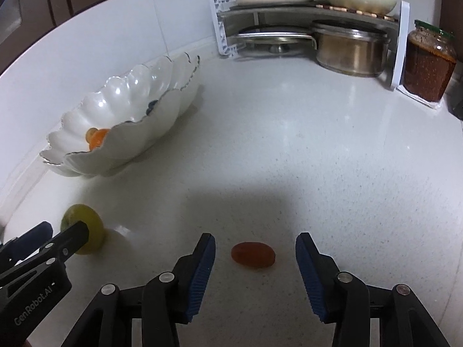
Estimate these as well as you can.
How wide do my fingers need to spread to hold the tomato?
1.9 centimeters
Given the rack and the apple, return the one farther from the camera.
the rack
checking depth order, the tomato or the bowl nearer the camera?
the tomato
